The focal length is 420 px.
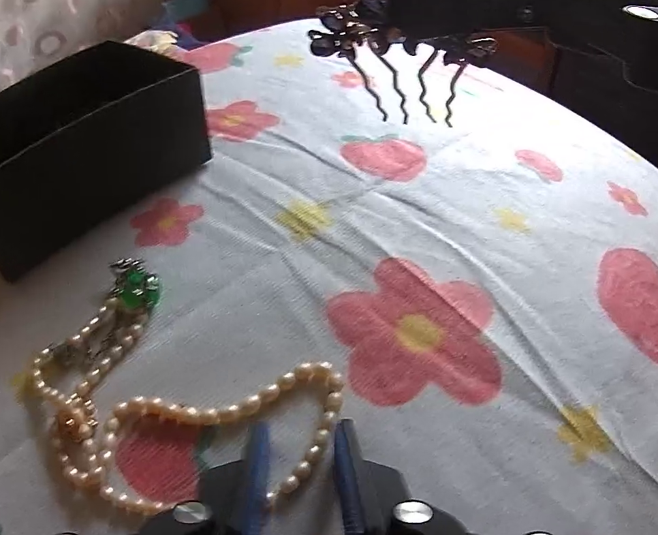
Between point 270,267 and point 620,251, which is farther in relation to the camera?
point 620,251

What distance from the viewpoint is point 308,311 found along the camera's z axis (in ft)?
0.516

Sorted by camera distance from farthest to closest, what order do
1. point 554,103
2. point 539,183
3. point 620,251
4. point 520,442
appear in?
point 554,103
point 539,183
point 620,251
point 520,442

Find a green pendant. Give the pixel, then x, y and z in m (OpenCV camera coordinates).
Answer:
[137,288], at (-0.074, 0.007, 0.150)

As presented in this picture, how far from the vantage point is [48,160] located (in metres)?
0.145

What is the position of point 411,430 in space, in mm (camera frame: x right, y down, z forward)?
(28, 52, 128)

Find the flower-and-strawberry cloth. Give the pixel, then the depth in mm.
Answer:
[440,247], 185 mm

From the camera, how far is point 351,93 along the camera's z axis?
0.288 metres

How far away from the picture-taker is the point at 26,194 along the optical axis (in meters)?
0.145

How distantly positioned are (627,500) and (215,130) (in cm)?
28.3

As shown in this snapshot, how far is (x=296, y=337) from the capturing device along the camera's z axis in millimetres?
150

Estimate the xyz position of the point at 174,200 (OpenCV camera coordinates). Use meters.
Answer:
(-0.077, -0.035, 0.199)

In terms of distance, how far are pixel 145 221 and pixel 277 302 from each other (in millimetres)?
83

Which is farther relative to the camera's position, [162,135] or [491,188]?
[491,188]

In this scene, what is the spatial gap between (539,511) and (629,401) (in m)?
0.068

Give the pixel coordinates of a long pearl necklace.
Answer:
(195, 411)

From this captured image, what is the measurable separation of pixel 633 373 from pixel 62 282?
259 mm

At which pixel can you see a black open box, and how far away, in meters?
(99, 186), 0.174 meters

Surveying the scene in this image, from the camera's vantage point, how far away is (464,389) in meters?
0.138

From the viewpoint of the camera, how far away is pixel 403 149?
238 mm

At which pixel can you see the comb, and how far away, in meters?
(351, 35), 0.123 meters

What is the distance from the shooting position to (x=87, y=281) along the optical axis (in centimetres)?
16.3
